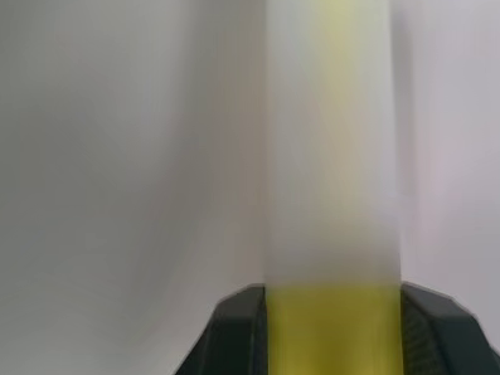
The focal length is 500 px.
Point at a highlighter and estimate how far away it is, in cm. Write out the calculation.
Location: (331, 203)
Edges: (267, 220), (394, 218)
Apparent size = √((394 − 267)² + (220 − 218)²) = 127 px
True size ≈ 2.3 cm
Distance = focal length × true size / apparent size = 500 × 2.3 / 127 = 9.1 cm
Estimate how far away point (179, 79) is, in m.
0.128
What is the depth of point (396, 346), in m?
0.085
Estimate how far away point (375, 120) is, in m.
0.091
